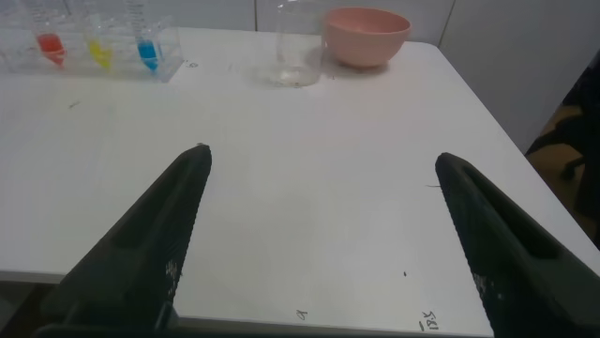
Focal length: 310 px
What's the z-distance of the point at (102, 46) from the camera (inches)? 17in.
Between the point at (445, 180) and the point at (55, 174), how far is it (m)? 0.36m.
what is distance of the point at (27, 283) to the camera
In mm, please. 232mm.
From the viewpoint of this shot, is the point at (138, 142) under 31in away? Yes.
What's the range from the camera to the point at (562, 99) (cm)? 78cm.
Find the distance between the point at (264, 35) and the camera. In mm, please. 639mm.
